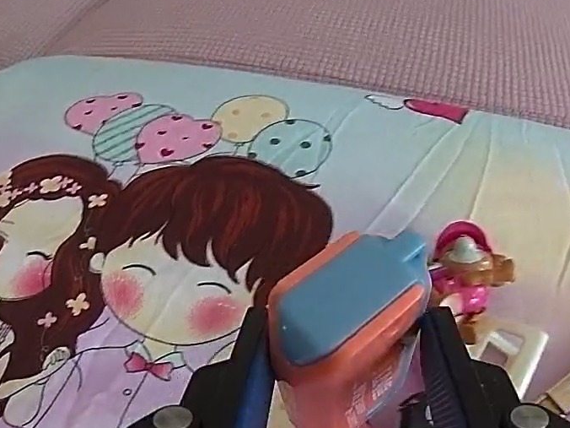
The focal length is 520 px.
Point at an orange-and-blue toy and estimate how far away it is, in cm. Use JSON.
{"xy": [343, 316], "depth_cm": 10.1}
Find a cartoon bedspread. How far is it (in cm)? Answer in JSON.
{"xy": [81, 235], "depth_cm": 29.6}
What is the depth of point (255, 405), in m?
0.089
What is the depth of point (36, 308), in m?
0.261
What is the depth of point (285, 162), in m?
0.356
